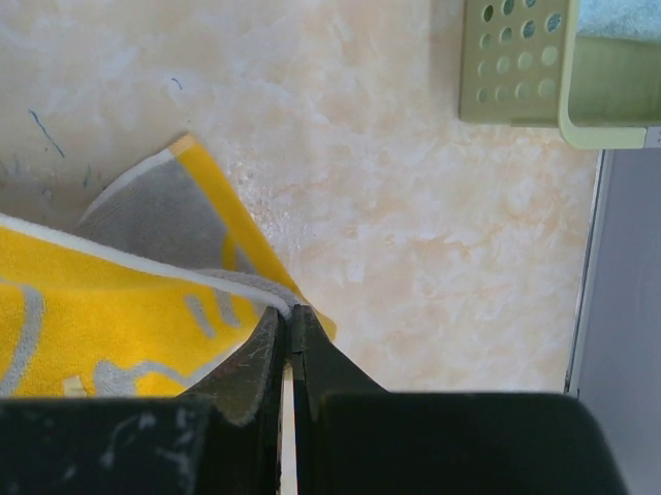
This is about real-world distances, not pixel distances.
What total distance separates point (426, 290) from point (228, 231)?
148 mm

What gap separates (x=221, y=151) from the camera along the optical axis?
23.8 centimetres

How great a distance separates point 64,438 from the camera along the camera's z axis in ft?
0.099

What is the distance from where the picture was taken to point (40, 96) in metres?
0.198

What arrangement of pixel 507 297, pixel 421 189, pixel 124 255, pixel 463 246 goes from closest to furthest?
pixel 124 255 → pixel 421 189 → pixel 463 246 → pixel 507 297

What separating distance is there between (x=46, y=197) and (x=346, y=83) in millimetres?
170

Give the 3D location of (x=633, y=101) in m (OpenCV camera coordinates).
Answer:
(0.232, -0.112, 0.353)

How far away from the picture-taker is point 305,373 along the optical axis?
86mm

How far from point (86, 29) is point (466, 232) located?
10.13 inches

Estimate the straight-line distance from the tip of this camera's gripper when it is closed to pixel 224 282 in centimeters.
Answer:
6.2

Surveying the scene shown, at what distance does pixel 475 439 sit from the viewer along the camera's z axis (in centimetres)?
3.2

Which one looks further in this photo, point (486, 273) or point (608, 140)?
point (486, 273)

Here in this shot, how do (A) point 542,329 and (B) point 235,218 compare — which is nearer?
(B) point 235,218

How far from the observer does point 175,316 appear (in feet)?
0.711

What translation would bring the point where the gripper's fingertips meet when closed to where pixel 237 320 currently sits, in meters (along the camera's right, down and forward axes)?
(-0.034, 0.015, 0.070)

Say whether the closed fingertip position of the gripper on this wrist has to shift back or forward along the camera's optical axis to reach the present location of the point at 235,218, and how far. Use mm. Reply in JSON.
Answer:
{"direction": "forward", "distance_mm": 97}

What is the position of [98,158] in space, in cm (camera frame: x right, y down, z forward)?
(-11.5, -4.4, 21.4)

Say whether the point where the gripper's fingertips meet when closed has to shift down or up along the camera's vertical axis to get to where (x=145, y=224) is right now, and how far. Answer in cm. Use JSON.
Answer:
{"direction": "up", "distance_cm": 3.4}

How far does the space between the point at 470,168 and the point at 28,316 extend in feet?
0.902

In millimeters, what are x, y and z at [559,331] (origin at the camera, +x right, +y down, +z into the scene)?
(193, 71, 385)

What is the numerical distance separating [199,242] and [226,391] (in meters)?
0.174

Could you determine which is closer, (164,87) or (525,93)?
(164,87)

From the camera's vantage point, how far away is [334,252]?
0.920ft

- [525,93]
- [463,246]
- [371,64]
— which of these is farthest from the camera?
[463,246]

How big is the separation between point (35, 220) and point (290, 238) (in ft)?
0.437

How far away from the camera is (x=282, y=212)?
0.260 meters

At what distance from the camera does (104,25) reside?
0.665 ft
